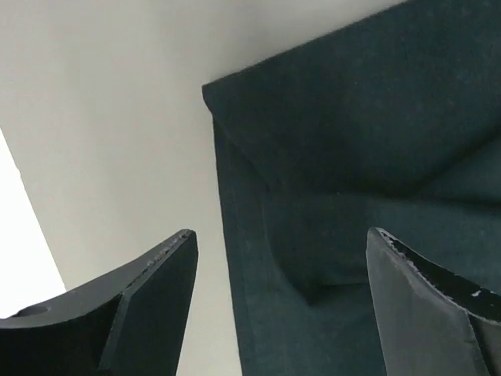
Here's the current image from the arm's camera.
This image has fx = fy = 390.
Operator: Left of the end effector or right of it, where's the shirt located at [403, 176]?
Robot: right
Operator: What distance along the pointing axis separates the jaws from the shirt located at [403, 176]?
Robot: 0.046 meters
